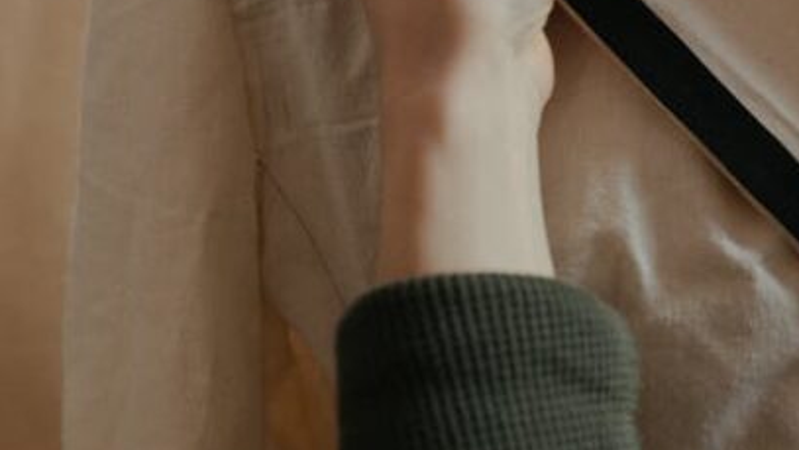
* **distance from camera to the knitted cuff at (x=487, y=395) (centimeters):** 90.2
